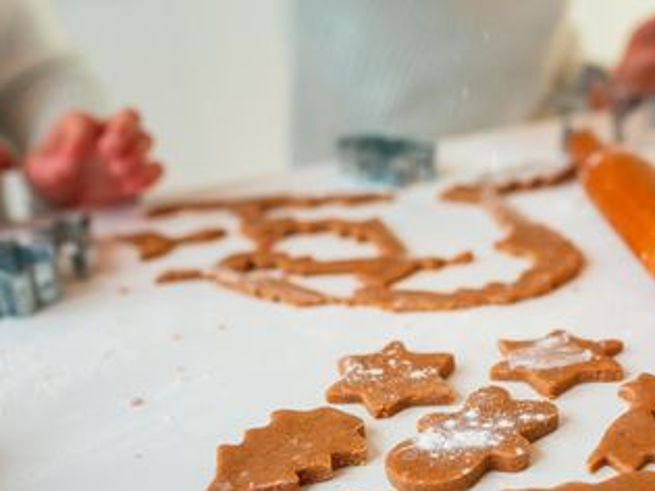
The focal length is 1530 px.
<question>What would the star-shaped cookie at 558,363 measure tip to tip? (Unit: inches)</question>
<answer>2.7 in</answer>
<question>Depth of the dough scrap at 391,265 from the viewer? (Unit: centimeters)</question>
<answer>97.4 cm</answer>
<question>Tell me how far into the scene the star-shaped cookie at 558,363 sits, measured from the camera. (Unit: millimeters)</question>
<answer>787 mm</answer>
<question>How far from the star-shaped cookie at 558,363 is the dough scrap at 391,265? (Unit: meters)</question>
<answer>0.218 m</answer>
